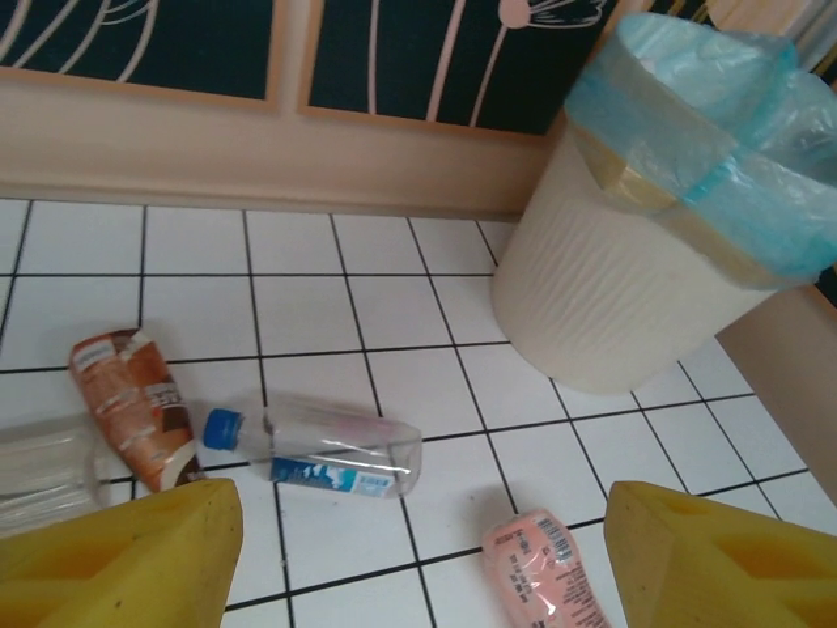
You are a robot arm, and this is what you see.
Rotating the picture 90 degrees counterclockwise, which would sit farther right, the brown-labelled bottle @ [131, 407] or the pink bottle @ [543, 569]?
the pink bottle
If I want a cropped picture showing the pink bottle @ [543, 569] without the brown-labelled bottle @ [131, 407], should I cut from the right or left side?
left
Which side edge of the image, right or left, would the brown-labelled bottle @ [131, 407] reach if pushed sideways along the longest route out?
right
